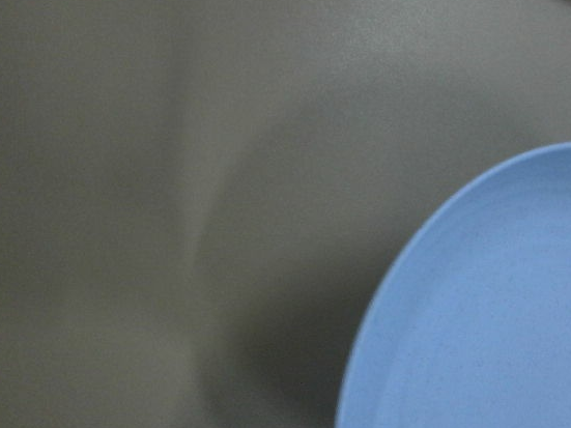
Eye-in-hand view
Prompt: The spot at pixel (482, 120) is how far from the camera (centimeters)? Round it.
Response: 26

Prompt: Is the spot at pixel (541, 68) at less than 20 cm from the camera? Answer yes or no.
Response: no

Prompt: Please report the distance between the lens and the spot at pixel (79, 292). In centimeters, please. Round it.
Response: 20

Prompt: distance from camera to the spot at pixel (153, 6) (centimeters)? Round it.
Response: 21

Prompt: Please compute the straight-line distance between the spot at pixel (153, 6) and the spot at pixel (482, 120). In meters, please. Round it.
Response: 0.17

